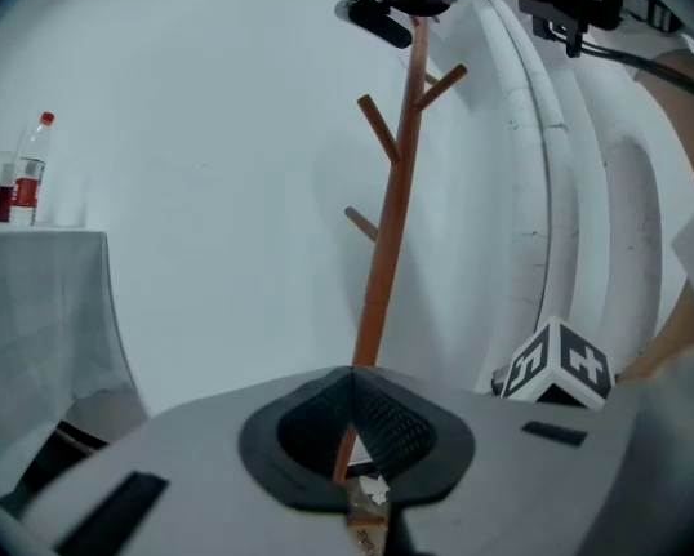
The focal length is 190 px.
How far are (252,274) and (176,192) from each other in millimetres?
233

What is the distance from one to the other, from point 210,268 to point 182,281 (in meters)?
0.07

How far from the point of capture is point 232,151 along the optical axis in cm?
32.3

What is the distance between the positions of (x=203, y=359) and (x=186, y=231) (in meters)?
0.26

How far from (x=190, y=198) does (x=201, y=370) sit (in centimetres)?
35.4

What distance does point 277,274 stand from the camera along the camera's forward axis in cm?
37.2

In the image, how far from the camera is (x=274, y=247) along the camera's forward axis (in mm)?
366

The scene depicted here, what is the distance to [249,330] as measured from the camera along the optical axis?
1.193 feet

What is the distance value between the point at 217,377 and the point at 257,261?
0.26 metres

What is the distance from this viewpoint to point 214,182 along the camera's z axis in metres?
0.32

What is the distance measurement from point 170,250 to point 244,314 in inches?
7.70

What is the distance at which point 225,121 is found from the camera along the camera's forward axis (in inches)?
12.09

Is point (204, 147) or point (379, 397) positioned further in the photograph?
point (204, 147)

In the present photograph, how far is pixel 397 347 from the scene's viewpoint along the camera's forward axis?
0.50 metres

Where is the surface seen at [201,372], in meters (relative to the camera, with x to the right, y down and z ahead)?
(-0.305, 0.199, 0.333)

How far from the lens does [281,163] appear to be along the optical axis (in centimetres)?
35.5

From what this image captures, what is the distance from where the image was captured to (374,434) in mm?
82

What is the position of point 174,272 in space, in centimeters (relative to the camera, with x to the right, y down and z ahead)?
(-33.7, -0.9, 31.0)

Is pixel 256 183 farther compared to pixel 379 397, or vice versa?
pixel 256 183

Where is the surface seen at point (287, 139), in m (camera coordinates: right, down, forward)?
(-0.127, -0.292, 0.352)
